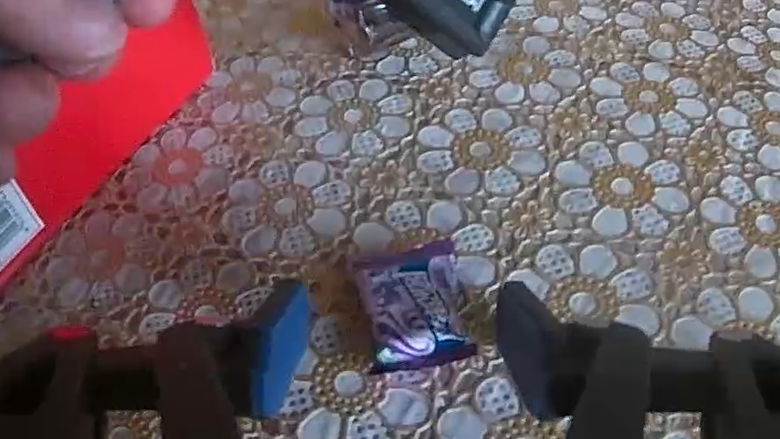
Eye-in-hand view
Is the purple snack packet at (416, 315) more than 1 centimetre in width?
Yes.

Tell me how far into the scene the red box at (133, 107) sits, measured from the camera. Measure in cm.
22.7

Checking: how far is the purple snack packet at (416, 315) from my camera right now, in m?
0.161

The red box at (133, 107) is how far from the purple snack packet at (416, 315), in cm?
13.5

